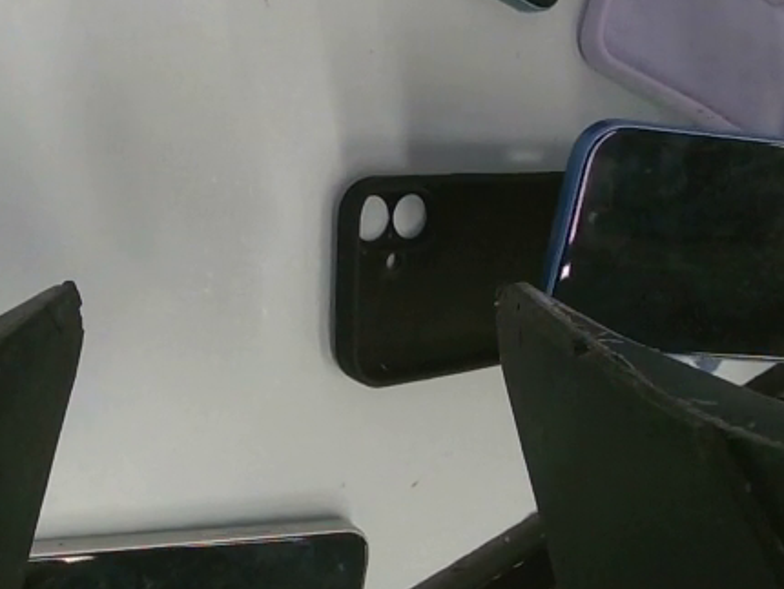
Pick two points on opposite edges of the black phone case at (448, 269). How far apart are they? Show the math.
Real size ≈ 7.6 cm
Edges: (448, 175), (448, 372)
Size in the image = 372 - 175 = 197 px
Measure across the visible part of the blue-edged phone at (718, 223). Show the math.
Real size ≈ 6.7 cm
Edges: (704, 352), (728, 135)
Size in the image = √((728 - 704)² + (352 - 135)²) = 218 px
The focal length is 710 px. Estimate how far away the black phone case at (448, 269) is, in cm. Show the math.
Distance = focal length · real size / size in the image = 710 · 7.6 / 197 = 27.4 cm
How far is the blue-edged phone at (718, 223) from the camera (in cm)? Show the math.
Distance = focal length · real size / size in the image = 710 · 6.7 / 218 = 21.8 cm
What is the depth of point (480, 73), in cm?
27.9
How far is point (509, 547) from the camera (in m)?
0.314
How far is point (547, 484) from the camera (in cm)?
12.0
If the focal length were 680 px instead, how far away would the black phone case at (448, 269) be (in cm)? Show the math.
Distance = focal length · real size / size in the image = 680 · 7.6 / 197 = 26.2 cm
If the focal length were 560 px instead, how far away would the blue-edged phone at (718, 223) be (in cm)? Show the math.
Distance = focal length · real size / size in the image = 560 · 6.7 / 218 = 17.2 cm
